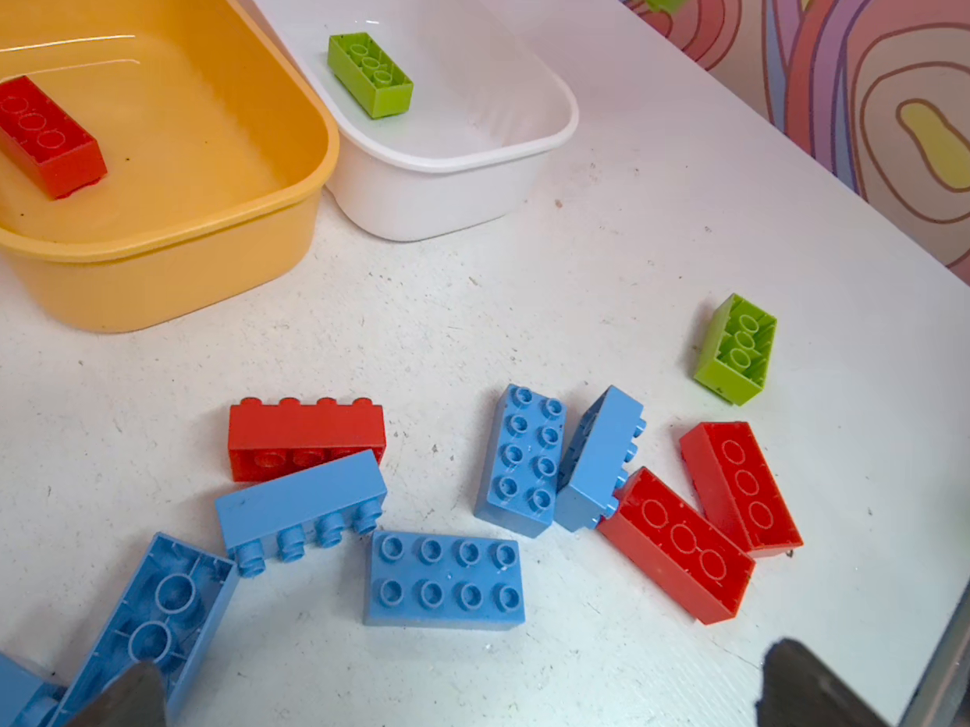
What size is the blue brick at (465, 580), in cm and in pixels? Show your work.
Physical span ≈ 6.5 cm
Edges: (366, 577), (522, 583)
Span in pixels = √((522 - 366)² + (583 - 577)²) = 156 px
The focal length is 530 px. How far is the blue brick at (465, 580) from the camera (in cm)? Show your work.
Distance from the camera = focal length · physical span / span in pixels = 530 · 6.5 / 156 = 22.1 cm
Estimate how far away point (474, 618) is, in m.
0.205
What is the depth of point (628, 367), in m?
0.318
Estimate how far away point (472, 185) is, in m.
0.297
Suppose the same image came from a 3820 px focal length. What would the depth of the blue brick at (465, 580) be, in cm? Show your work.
Distance from the camera = focal length · physical span / span in pixels = 3820 · 6.5 / 156 = 159.2 cm
